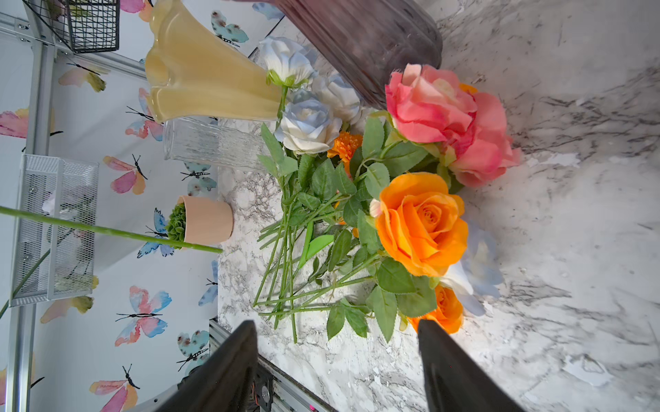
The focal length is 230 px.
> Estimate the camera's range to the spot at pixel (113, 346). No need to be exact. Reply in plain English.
The z-distance from the camera to the spot at pixel (113, 346) is 0.62 m.
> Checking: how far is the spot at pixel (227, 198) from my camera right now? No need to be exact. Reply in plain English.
The scene depth at the spot at pixel (227, 198) is 0.70 m.
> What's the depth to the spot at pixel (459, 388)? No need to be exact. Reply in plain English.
Relative to the camera, the spot at pixel (459, 388) sits at a depth of 0.07 m.
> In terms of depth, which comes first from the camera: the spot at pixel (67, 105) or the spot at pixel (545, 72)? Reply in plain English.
Between the spot at pixel (545, 72) and the spot at pixel (67, 105), the nearer to the camera turns out to be the spot at pixel (545, 72).
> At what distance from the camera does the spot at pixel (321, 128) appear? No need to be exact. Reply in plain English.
From the viewpoint of this photo, the spot at pixel (321, 128) is 0.26 m away.
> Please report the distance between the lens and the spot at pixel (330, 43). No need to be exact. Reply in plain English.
The camera is separated from the spot at pixel (330, 43) by 0.20 m.
